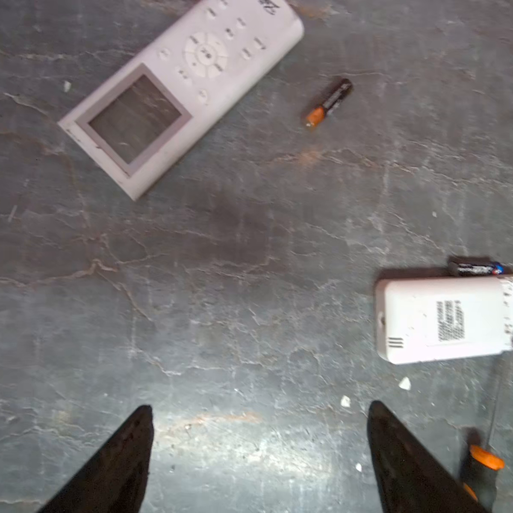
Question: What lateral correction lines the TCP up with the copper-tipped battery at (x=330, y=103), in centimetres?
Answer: 5.1 centimetres right

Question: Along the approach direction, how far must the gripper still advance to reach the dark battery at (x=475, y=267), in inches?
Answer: 5.1 inches

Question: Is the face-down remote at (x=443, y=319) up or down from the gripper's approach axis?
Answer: down

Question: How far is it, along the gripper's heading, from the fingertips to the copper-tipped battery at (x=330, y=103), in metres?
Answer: 0.160 metres

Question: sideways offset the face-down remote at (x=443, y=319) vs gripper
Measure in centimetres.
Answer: 13.0 centimetres right

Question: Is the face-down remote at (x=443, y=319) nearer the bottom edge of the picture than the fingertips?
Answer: no

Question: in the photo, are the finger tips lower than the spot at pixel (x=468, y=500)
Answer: no

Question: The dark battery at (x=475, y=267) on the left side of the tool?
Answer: no

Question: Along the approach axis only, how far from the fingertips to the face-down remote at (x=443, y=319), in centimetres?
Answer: 9.8 centimetres

